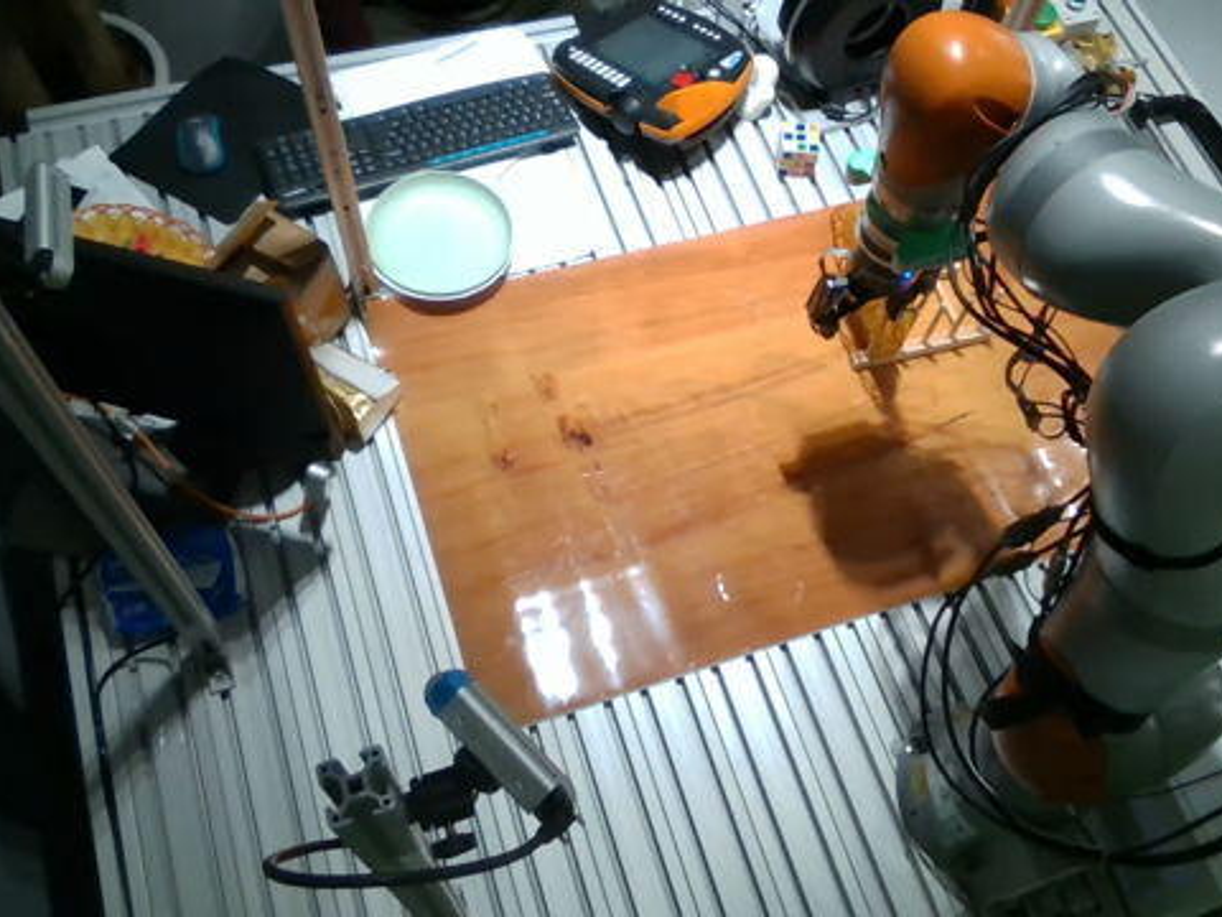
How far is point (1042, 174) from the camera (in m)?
0.855
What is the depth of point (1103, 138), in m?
0.851
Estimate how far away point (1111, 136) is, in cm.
85.4
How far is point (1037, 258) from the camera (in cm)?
85.2
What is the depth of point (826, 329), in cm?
131.0
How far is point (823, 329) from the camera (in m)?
1.308
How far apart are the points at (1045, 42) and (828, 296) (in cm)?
33.6
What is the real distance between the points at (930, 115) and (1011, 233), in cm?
15.1
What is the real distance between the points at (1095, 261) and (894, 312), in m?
0.521
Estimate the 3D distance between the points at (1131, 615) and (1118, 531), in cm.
8.7
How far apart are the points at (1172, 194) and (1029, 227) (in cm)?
9.8
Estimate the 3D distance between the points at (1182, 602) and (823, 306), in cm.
54.3
